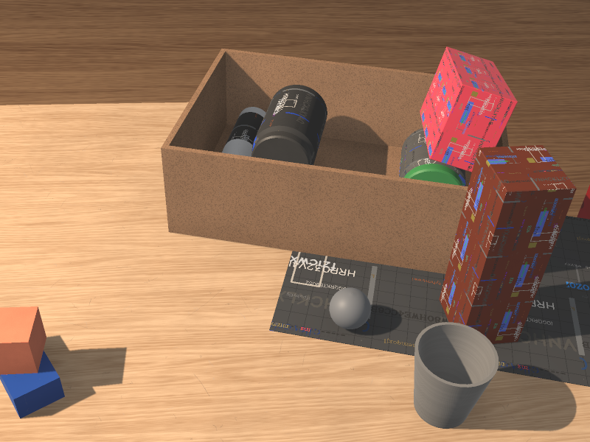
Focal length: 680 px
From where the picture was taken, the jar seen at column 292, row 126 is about 31.9 inches away.
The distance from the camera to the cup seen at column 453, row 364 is 25.1 inches.
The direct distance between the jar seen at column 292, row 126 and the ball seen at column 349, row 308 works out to 9.7 inches.
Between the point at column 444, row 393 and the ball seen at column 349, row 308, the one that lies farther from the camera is the ball seen at column 349, row 308.
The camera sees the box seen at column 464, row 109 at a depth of 28.6 inches.
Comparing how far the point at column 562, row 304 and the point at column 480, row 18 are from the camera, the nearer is the point at column 562, row 304.
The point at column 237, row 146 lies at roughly 34.6 inches from the camera.
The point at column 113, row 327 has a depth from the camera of 27.3 inches.
